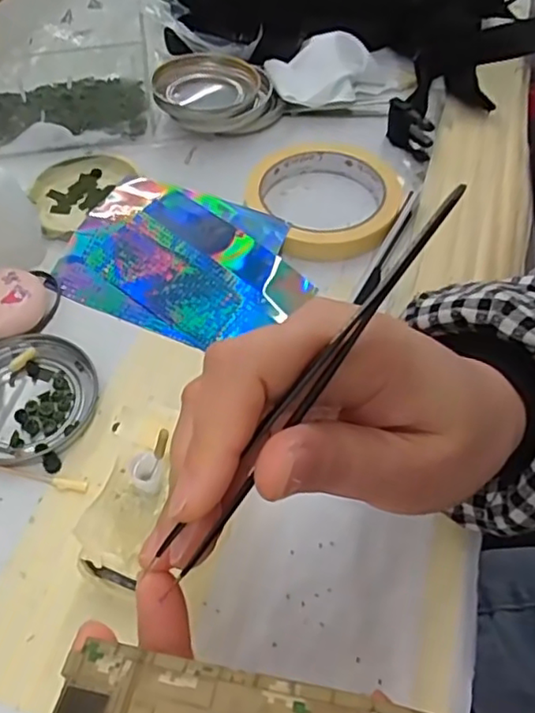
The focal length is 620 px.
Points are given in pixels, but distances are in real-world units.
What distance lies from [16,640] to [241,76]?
1.366 ft

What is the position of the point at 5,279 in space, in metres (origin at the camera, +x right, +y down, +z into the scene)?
(-0.153, -0.045, 0.345)

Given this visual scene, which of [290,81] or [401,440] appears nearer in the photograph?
[401,440]

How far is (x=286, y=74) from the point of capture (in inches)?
19.00

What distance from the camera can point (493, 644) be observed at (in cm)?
41.4

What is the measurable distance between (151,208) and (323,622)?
0.267 meters

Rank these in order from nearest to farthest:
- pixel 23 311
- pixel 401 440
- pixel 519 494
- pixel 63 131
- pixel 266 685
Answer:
pixel 266 685 → pixel 401 440 → pixel 519 494 → pixel 23 311 → pixel 63 131

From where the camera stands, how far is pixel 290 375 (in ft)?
0.525

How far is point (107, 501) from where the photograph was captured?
0.258 metres

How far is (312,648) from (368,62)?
1.409 ft

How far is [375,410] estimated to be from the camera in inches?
7.10

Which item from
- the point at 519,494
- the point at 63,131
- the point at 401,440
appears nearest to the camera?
the point at 401,440

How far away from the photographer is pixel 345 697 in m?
0.143

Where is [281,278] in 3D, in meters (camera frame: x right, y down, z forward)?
(0.006, -0.046, 0.371)

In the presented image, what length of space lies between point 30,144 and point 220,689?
1.378ft

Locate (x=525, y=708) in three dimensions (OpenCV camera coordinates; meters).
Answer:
(0.139, 0.194, 0.361)

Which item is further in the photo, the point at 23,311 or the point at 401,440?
the point at 23,311

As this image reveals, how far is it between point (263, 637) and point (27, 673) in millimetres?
100

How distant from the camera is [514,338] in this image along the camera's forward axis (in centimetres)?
23.6

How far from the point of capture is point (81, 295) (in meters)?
0.374

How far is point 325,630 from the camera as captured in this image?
264mm

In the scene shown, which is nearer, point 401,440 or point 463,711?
point 401,440

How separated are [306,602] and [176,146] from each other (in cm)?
33.3
